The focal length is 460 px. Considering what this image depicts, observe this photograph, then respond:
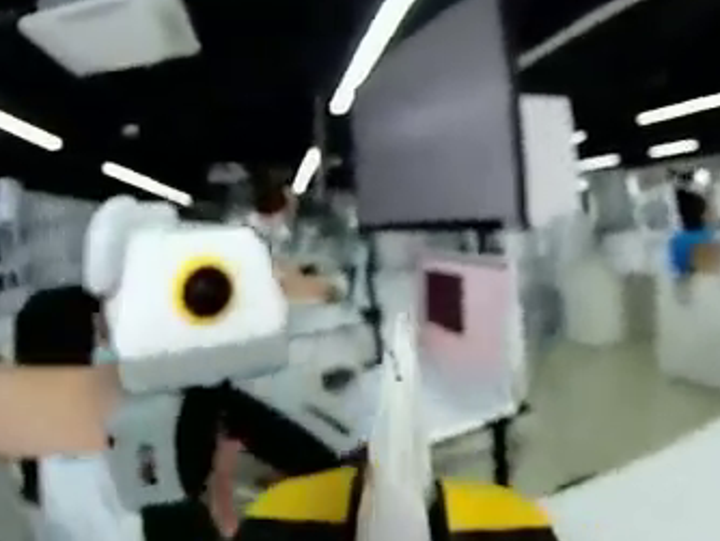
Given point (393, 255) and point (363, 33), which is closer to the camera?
point (363, 33)

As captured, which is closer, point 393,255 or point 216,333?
point 216,333

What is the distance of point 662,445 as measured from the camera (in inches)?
71.92

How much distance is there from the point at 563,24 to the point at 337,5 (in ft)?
6.093

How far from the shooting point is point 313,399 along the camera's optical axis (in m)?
0.193

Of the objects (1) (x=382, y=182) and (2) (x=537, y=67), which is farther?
(2) (x=537, y=67)

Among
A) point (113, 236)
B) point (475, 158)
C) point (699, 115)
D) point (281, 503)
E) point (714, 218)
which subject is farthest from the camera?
point (699, 115)

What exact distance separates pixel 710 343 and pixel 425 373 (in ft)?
7.595

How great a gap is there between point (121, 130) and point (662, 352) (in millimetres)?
5488

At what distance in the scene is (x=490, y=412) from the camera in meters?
0.702

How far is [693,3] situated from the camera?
230.3cm

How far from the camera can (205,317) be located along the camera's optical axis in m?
0.169

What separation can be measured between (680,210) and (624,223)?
0.633 meters

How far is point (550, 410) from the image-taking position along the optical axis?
8.251 feet

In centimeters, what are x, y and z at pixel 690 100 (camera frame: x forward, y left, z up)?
(368.7, -347.3, 183.6)

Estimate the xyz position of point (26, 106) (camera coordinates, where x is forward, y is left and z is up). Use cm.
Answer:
(339.4, 330.8, 156.7)

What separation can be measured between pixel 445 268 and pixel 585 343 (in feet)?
10.773

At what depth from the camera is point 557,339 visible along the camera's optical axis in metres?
3.964

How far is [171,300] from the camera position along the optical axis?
0.161 metres

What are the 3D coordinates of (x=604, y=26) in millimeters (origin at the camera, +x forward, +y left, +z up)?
(3013, -1984, 2044)

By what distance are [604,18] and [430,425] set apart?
3341 millimetres

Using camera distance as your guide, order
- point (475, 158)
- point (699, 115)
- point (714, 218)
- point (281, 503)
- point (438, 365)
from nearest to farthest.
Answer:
point (281, 503), point (475, 158), point (438, 365), point (714, 218), point (699, 115)

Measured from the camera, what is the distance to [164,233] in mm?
165
